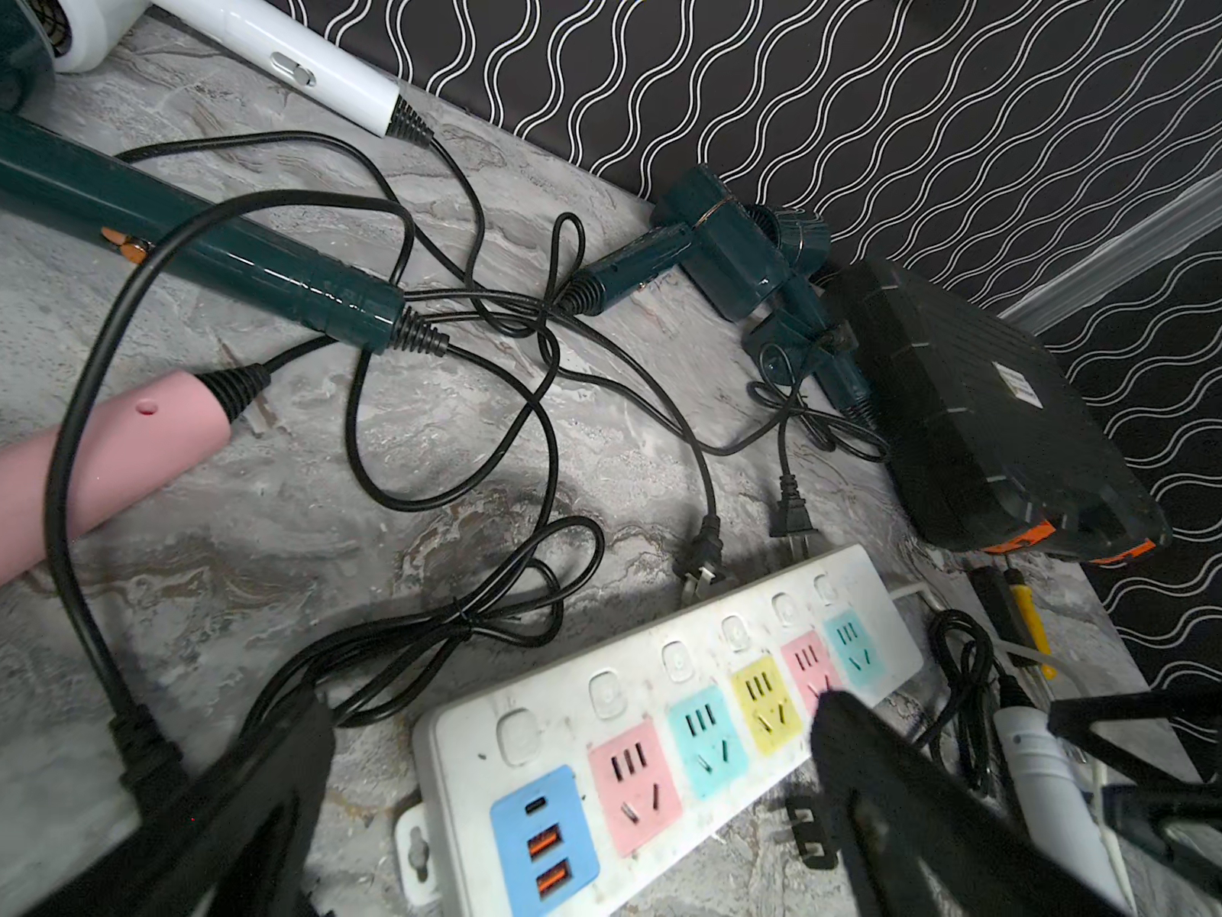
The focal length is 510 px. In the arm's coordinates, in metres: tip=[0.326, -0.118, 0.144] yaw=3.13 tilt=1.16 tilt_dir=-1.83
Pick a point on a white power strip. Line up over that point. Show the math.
White power strip: pixel (583, 772)
Spot straight below the gripper: (400, 778)
Error right in the picture ~ 0.061 m
Error up in the picture ~ 0.002 m
Picture right, in the arm's axes = (cos(yaw), sin(yaw)) = (cos(3.13), sin(3.13)) = (-1.000, 0.012)
Picture up, in the arm's axes = (-sin(yaw), cos(yaw)) = (-0.012, -1.000)
Move = error right * picture right + error up * picture up = 0.061 * (-1.000, 0.012) + 0.002 * (-0.012, -1.000) = (-0.061, -0.001) m
New position = tip + move = (0.326, -0.118) + (-0.061, -0.001) = (0.265, -0.119) m
Distance to move = sqrt((-0.061)**2 + (-0.001)**2) = 0.061 m
Lined up before moving (within 0.02 m)? 0.061 >= 0.02, so no
